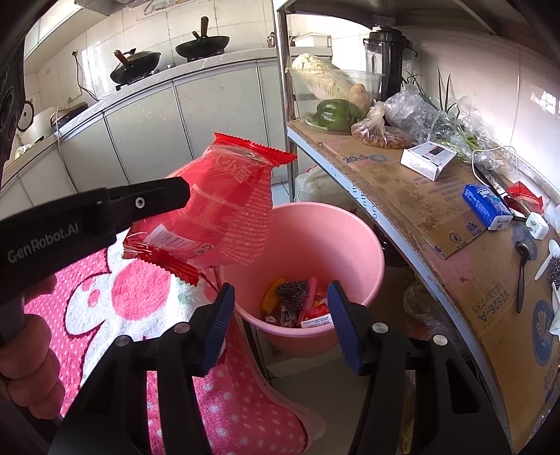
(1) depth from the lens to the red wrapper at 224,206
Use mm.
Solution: 132 mm.
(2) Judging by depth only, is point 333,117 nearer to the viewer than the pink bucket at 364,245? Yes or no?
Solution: No.
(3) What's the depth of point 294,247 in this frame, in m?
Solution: 0.412 m.
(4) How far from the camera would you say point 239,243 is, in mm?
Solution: 137 mm.
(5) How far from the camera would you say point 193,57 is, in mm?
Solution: 831 mm.
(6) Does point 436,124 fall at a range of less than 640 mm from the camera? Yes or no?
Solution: Yes.
